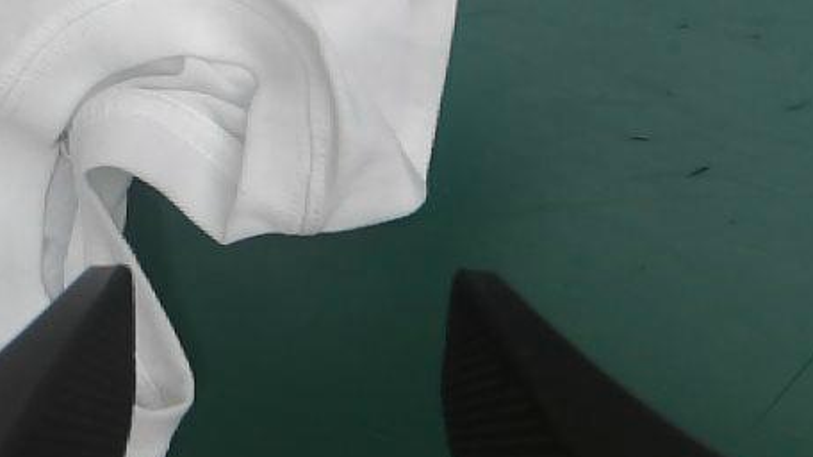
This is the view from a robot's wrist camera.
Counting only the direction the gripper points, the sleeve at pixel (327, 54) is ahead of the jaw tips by 5.1in.
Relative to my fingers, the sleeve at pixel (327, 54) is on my right.
